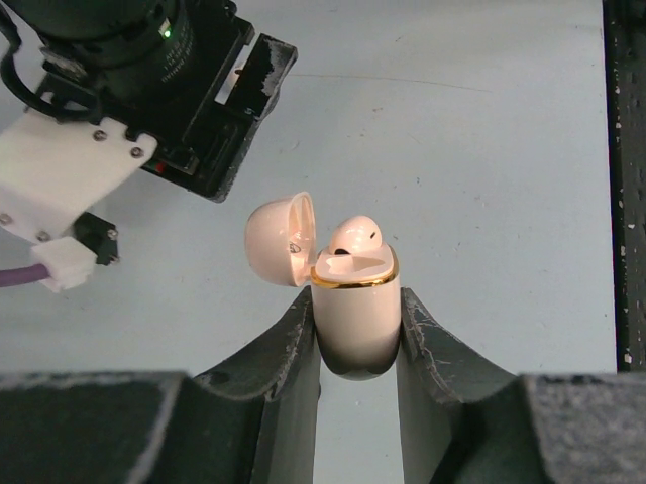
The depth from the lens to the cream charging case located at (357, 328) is 102 millimeters.
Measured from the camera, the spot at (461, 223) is 313 millimeters away.
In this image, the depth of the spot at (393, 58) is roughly 358 millimeters.
